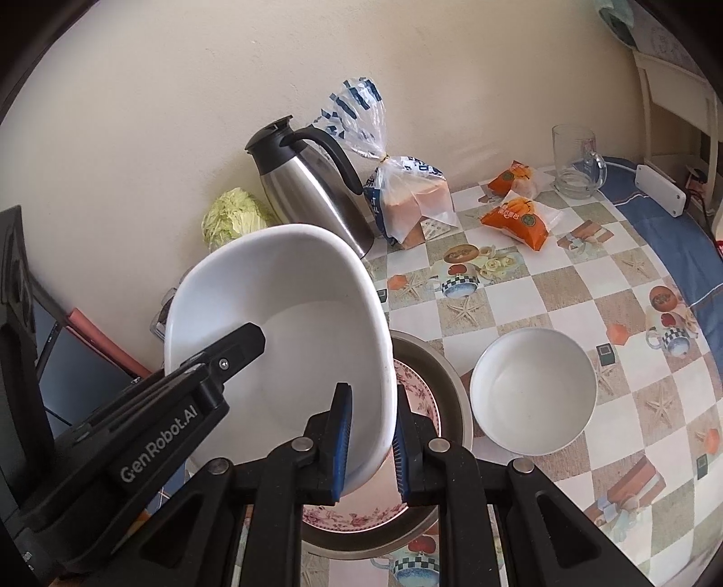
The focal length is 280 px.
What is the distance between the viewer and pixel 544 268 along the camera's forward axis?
30.0 cm

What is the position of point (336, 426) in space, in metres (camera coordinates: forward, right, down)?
(0.083, -0.010, 0.034)

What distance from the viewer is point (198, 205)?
0.517m

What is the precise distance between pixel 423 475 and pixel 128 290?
3.702 feet

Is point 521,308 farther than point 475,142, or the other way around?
point 475,142

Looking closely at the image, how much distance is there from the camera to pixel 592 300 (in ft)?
0.804

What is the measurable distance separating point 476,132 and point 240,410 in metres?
0.537

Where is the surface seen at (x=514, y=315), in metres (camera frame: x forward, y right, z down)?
(0.287, 0.170, -0.003)

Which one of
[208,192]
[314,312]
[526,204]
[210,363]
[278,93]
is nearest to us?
[210,363]

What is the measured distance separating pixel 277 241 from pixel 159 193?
64.6 centimetres

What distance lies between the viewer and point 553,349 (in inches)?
8.16

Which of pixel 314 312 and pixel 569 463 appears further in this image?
pixel 569 463

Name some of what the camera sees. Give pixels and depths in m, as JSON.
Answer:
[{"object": "checked tablecloth", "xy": [565, 294], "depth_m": 0.268}, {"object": "floral plate", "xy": [418, 398], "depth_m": 0.242}, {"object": "steel basin", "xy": [445, 384], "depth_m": 0.226}, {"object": "small white bowl", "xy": [533, 398], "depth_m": 0.220}]

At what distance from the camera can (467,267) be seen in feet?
1.168

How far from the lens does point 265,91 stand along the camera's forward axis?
339 millimetres

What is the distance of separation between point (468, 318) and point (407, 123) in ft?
1.158

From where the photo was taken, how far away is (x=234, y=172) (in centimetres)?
46.5

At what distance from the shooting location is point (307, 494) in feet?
0.202
